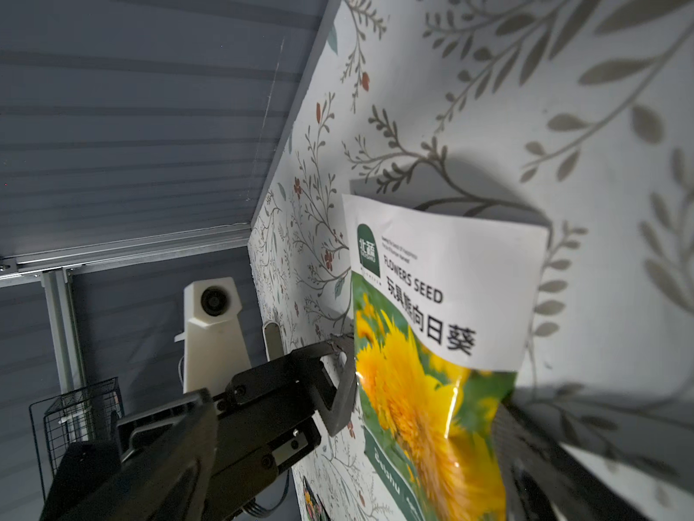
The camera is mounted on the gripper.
Input: How much should the hand move in the plane perpendicular to the gripper's axis to point right at the sunflower packet in m? Leave out the unit. Count right and down as positive.
Output: +0.027, -0.040
Input: How far ahead of the fingertips, along the gripper's axis, is the sunflower packet in m? Leave out the unit.
Output: 0.019
